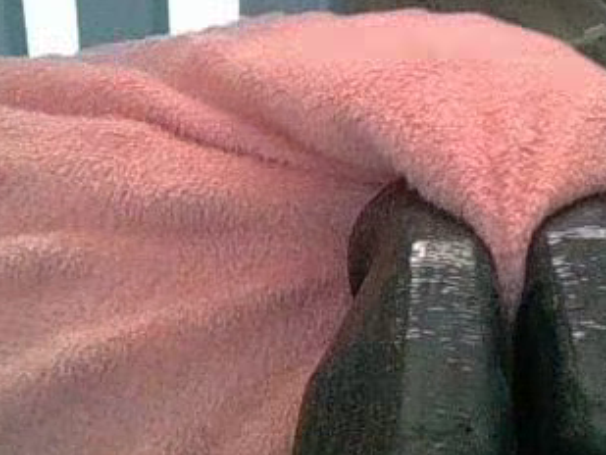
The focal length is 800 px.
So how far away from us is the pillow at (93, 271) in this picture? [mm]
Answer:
113
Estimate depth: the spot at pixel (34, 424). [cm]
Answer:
10
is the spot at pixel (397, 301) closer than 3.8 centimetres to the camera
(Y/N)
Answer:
N
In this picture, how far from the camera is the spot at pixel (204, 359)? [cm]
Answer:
10
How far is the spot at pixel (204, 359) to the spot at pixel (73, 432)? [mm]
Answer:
17
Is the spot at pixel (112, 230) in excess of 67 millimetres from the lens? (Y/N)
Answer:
Y
